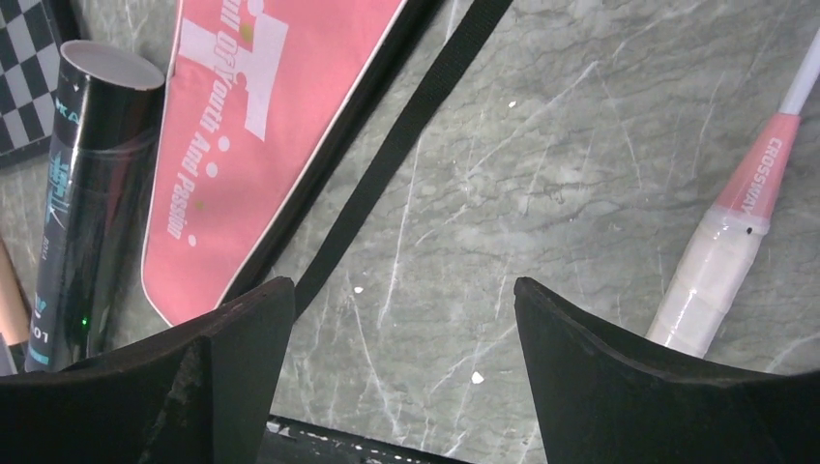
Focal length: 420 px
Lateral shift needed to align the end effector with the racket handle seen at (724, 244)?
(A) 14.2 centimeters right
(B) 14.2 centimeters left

A

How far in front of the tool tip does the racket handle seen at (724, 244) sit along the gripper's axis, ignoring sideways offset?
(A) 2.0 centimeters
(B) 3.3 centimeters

B

